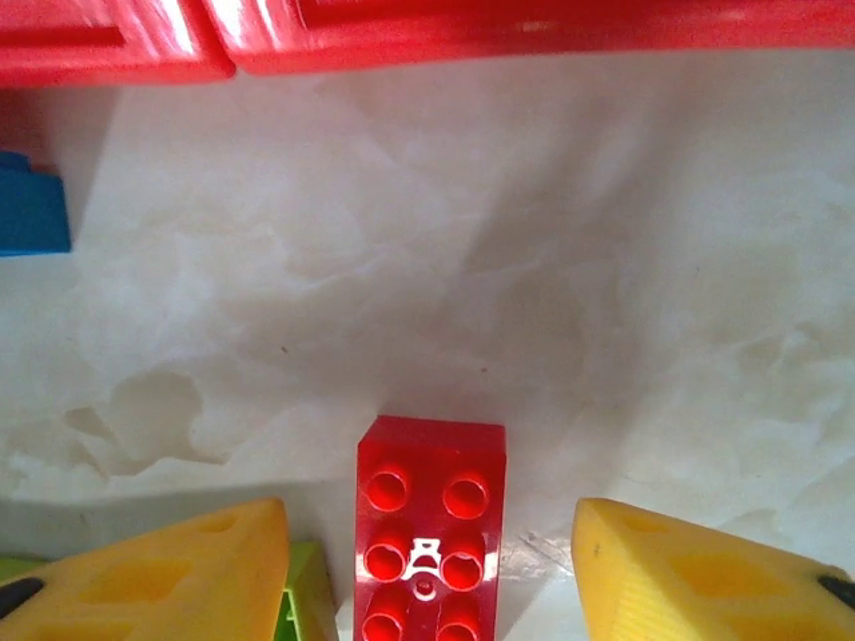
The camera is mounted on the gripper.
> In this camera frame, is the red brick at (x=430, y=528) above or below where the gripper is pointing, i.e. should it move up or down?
Move the hand down.
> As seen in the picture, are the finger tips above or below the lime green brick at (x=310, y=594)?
The finger tips appear above the lime green brick at (x=310, y=594) in the picture.
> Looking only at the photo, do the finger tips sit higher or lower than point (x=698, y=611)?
The finger tips are higher in the photo.
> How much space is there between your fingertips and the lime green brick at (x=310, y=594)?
The lime green brick at (x=310, y=594) is 53 millimeters away.
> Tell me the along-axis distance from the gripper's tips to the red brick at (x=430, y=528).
Roughly 12 millimeters.
